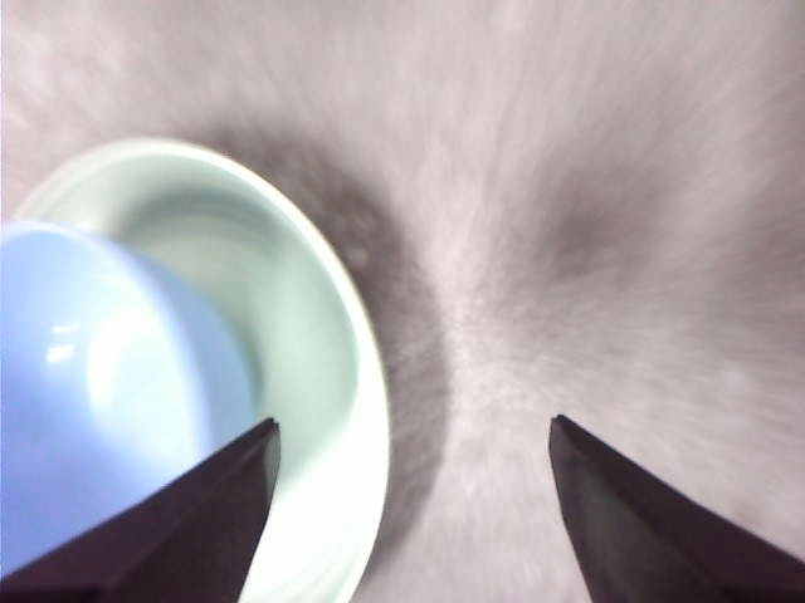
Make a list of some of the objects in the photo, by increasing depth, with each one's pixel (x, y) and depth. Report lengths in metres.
1. light green bowl: [301, 320]; 0.192 m
2. blue cup: [118, 378]; 0.222 m

